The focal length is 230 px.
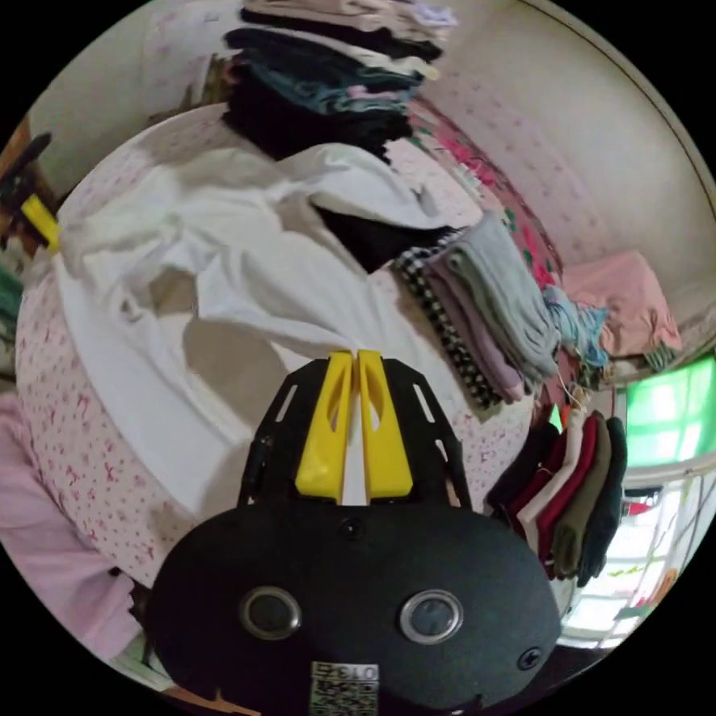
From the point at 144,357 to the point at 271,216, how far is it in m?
0.343

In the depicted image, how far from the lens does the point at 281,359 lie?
34.1cm

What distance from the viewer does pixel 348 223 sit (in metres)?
0.374

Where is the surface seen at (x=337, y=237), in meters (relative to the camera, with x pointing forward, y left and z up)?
(0.410, 0.039, 0.239)

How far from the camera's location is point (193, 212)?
12.16 inches

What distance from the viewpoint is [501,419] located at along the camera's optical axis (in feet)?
1.816

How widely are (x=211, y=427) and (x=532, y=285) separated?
74.1 centimetres

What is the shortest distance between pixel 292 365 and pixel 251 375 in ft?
0.210

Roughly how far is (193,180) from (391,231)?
17.73 inches

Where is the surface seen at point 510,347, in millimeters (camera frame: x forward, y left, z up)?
(423, -325, 20)

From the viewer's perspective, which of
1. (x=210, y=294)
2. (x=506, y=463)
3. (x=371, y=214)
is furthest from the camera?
(x=506, y=463)

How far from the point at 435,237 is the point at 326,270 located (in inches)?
11.44

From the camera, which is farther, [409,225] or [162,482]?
[409,225]

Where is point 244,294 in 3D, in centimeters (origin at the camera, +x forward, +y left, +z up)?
(33.2, 18.5, 10.3)

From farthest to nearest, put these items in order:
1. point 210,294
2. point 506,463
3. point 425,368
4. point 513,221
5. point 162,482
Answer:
point 513,221 > point 506,463 > point 425,368 > point 210,294 > point 162,482

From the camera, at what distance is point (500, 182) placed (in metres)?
1.490

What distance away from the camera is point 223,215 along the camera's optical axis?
0.334m

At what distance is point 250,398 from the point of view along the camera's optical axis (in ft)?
1.011

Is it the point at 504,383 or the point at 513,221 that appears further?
the point at 513,221

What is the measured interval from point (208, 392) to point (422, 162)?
3.380ft

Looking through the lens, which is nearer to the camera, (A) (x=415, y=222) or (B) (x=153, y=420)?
(B) (x=153, y=420)

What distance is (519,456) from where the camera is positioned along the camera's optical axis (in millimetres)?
542

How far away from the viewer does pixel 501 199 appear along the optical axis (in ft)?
4.281
